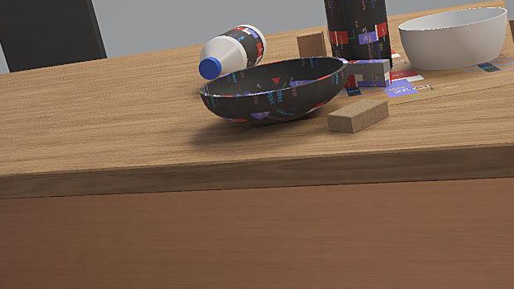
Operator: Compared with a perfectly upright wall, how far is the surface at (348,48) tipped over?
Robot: About 0 deg
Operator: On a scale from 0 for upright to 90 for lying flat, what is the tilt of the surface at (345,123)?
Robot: About 0 deg
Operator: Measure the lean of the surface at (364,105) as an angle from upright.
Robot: About 88 deg
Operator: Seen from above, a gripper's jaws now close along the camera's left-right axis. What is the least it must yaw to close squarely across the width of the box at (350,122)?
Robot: About 53 deg
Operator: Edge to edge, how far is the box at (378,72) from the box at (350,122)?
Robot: About 99 millimeters
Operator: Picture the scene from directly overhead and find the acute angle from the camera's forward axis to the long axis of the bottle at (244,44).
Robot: About 21 deg
